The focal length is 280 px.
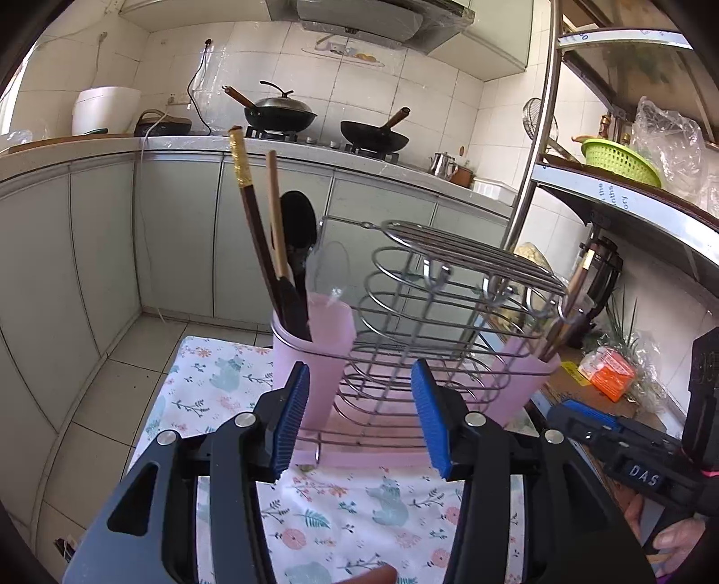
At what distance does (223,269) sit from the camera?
964mm

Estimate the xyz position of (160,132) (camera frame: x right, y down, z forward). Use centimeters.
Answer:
(-81.2, -66.8, 75.4)

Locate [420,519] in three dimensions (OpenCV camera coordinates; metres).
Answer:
(0.061, 0.224, 0.208)

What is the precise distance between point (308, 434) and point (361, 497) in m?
0.086

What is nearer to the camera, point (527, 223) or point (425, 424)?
point (425, 424)

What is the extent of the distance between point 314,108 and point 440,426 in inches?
60.33

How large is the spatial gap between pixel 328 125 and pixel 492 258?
4.634 feet

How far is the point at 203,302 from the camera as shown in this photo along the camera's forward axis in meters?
1.013

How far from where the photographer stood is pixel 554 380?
42.7 cm

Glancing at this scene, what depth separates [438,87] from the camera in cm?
120.6

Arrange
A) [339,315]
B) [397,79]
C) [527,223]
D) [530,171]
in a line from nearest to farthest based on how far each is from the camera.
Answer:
1. [339,315]
2. [530,171]
3. [527,223]
4. [397,79]

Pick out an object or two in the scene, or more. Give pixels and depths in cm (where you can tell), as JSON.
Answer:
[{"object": "clear plastic spoon", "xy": [330, 269]}, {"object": "black spoon", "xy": [296, 228], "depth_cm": 19.1}, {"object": "pale wooden chopstick", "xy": [275, 211], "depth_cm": 17.2}, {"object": "gold band", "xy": [241, 165]}, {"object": "wire utensil rack", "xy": [432, 314]}, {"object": "floral cloth", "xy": [341, 508], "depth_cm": 20.7}]

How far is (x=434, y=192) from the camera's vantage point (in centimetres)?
95.7

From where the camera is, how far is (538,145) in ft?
1.539

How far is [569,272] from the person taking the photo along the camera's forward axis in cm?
75.2

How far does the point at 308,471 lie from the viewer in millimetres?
242

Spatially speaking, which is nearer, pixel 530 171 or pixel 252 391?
pixel 252 391

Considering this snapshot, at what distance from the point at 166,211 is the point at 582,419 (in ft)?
3.828
